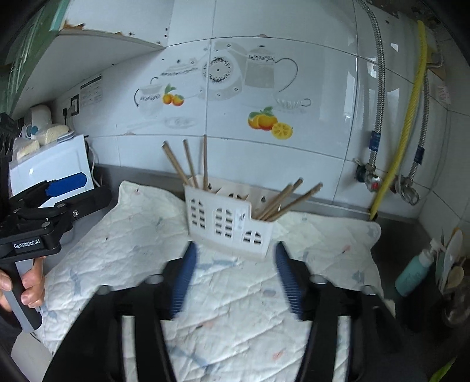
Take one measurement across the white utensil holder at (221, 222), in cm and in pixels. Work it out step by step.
True span ≈ 15.4 cm
Opposite edges: (219, 250), (233, 182)
Apparent span = sqrt((233 - 219)^2 + (250 - 182)^2) = 69 px
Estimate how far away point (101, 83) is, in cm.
39.5
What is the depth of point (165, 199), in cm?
48.7
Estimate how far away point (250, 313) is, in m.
0.268
